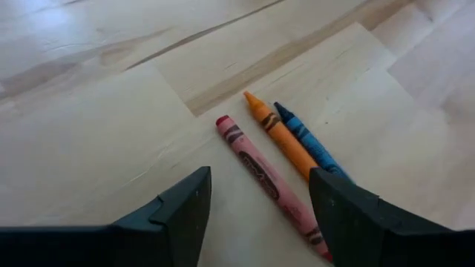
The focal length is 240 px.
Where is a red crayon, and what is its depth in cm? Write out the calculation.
Pixel: (271, 181)
Edges: (268, 195), (284, 181)
Size in the image = sqrt((284 - 268)**2 + (195 - 181)**2) = 21 px
Physical size ~ 1.0 cm
Distance = focal length * physical size / size in the image = 240 * 1.0 / 21 = 11.4 cm
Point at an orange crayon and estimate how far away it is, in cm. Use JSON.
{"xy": [295, 153], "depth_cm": 12.3}
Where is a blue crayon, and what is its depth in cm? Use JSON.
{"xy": [309, 141], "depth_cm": 12.8}
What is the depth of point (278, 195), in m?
0.115
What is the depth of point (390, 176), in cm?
13.7
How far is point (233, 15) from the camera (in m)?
0.160
